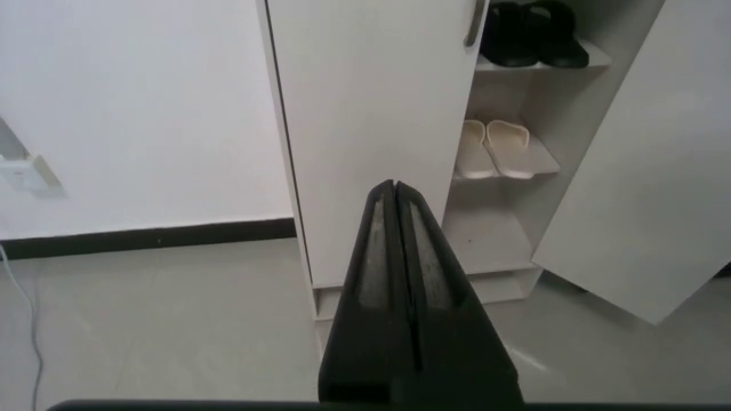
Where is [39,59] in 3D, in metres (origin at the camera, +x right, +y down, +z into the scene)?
(-0.599, -0.276, 0.685)

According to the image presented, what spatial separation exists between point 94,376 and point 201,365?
23.4 cm

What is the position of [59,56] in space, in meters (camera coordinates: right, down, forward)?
(-0.562, -0.283, 0.685)

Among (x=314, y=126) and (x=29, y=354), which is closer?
(x=314, y=126)

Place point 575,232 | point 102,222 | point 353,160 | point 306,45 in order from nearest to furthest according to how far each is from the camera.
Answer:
point 306,45
point 353,160
point 575,232
point 102,222

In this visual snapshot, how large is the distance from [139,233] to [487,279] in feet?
3.04

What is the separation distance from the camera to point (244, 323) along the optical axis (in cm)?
90.4

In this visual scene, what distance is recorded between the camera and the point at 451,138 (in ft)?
1.84

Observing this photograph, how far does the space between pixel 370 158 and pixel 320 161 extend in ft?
0.24

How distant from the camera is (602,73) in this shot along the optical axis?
0.61 metres

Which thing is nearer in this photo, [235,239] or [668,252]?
[668,252]

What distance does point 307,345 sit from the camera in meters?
0.87

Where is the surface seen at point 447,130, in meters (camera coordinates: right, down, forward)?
(0.121, -0.117, 0.551)

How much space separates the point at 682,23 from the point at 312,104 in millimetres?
486

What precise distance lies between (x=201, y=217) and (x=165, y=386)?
41.0 cm

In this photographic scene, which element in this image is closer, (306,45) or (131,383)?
(306,45)

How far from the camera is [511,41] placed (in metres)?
0.58

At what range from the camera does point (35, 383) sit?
816 millimetres

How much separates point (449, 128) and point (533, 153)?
1.076 ft

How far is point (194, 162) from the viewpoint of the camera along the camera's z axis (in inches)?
34.51

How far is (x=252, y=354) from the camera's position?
0.86 meters

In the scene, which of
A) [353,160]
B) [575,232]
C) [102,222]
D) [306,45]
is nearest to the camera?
[306,45]

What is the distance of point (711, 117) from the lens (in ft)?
1.68
